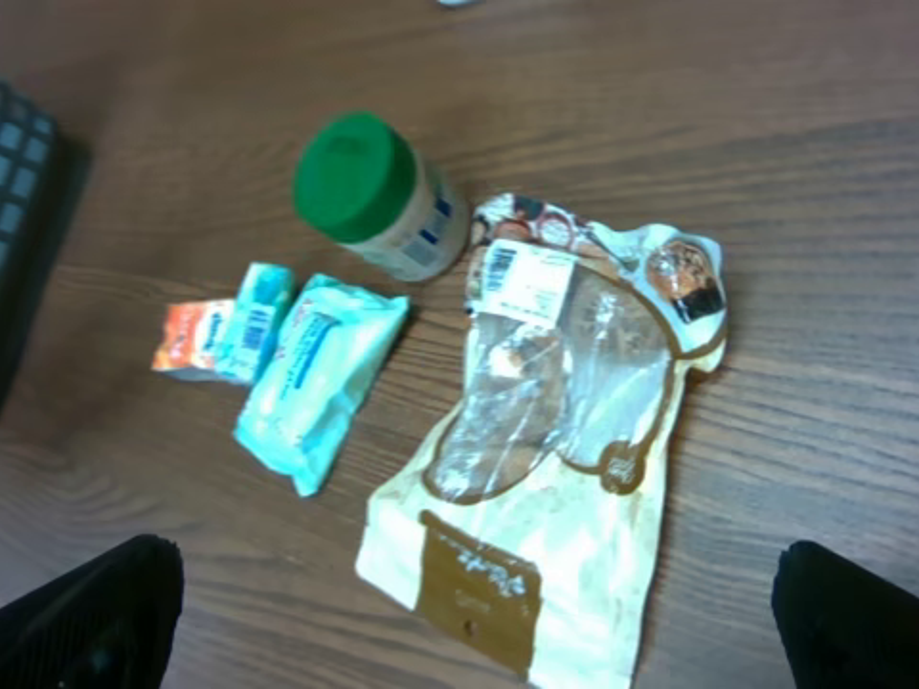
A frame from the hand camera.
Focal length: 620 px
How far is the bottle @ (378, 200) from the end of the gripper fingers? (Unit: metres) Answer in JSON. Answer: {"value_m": 0.239}
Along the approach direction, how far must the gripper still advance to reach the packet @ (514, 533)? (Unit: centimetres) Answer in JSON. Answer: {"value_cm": 14.4}
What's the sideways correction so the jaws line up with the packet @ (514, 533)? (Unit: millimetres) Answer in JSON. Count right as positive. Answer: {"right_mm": 14}
